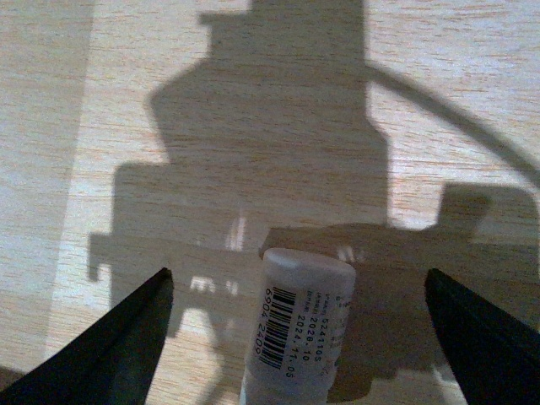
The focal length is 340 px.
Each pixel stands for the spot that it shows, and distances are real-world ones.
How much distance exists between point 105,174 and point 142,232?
0.029 metres

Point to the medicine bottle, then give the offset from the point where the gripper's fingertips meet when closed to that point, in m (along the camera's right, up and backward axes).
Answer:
[299, 330], offset (0.000, -0.011, 0.009)

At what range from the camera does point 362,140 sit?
0.391ft

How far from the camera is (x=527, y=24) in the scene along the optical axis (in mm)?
110

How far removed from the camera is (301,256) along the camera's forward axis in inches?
4.05

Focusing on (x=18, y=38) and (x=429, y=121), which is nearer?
(x=429, y=121)

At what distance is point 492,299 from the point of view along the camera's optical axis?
0.363ft

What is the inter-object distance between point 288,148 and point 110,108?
77 mm

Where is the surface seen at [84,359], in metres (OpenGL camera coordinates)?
(-0.036, -0.030, -0.065)

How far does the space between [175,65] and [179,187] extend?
1.94 inches

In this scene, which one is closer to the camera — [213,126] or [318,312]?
[318,312]

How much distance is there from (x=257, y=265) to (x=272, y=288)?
30mm

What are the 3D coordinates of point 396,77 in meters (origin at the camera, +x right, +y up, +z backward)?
(0.044, 0.046, -0.118)

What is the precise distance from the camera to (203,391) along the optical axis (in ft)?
0.416

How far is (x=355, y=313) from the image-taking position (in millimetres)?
118

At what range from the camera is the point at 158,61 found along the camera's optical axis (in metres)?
0.135

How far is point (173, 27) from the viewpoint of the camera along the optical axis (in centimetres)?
13.4
